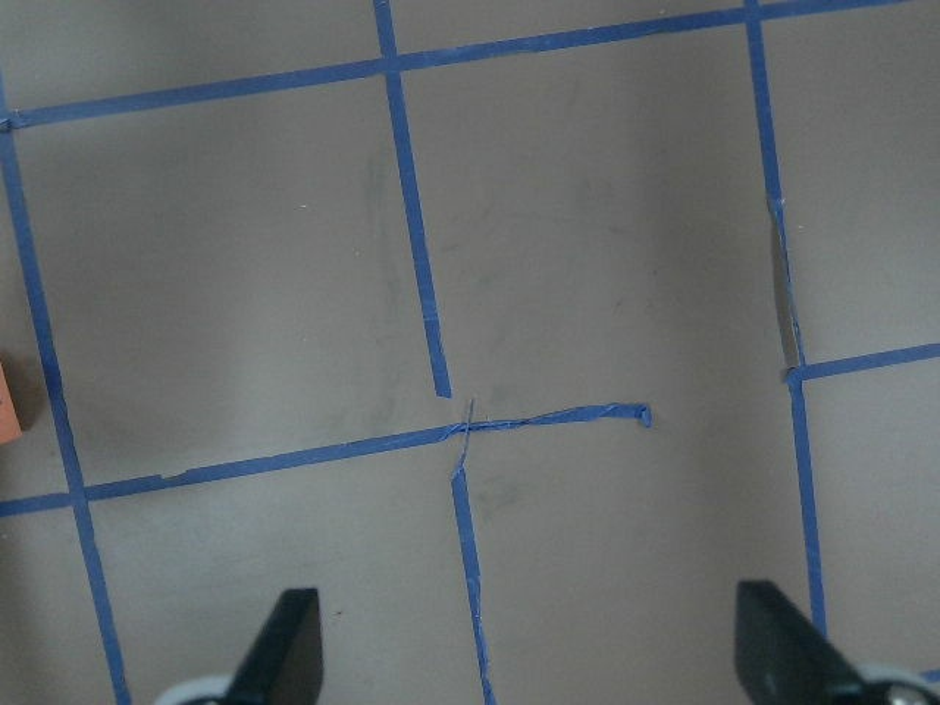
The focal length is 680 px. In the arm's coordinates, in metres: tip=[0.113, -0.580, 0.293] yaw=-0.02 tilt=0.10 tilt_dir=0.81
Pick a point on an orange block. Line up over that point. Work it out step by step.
Orange block: pixel (11, 432)
Spot straight below the gripper: (464, 430)
Gap right in the image ≈ -0.273 m
Gap up in the image ≈ 0.011 m
Image right, in the arm's axes = (cos(yaw), sin(yaw)) = (cos(-0.02), sin(-0.02)) = (1.000, -0.020)
Image up, in the arm's axes = (-sin(yaw), cos(yaw)) = (0.020, 1.000)
Move = gap right * image right + gap up * image up = -0.273 * (1.000, -0.020) + 0.011 * (0.020, 1.000) = (-0.273, 0.016) m
Target = tip + move = (0.113, -0.580) + (-0.273, 0.016) = (-0.160, -0.564) m
Distance to move = sqrt((-0.273)^2 + 0.016^2) = 0.273 m
Lined up already (within 0.02 m)? 0.273 >= 0.02, so no
